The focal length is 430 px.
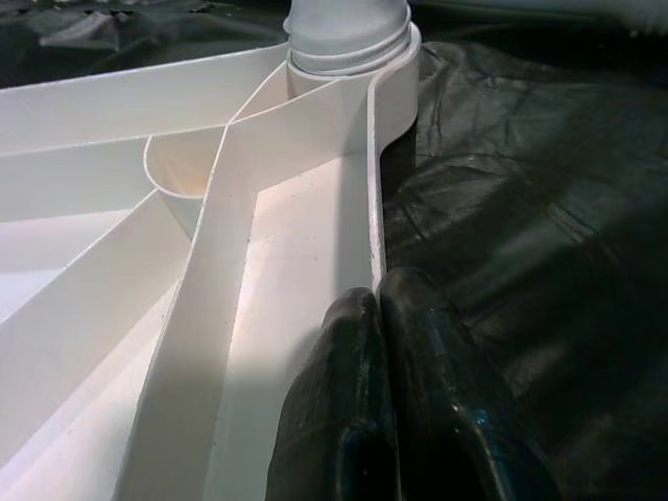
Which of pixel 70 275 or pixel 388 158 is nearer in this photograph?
pixel 70 275

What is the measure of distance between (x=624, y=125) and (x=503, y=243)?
10.3cm

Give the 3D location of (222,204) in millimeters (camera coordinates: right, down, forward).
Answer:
(-48, -19, 172)

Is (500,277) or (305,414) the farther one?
(500,277)

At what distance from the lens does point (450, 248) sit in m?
0.171

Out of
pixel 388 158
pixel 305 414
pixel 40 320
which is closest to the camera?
pixel 305 414

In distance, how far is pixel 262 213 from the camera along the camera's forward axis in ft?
0.641

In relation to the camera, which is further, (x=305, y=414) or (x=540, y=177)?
(x=540, y=177)

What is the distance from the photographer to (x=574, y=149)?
0.199 m

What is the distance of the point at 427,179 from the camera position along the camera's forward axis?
20.1 cm

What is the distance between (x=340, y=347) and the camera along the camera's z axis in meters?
0.067

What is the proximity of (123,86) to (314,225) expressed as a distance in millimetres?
145

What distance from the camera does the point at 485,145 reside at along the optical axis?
0.685 feet

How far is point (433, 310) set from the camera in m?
0.073

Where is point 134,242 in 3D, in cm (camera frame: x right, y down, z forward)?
(-8.5, -0.3, 17.2)

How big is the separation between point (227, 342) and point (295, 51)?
13.5 cm

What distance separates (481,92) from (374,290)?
18.9 centimetres

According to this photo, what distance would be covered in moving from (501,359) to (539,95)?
16.4 cm

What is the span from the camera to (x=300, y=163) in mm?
206

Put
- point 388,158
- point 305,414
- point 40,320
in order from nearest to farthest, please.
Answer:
point 305,414 < point 40,320 < point 388,158

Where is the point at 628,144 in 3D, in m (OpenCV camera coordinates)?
(0.136, -0.050, 0.197)

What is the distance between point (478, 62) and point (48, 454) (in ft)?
0.946

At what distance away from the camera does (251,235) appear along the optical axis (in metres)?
0.187
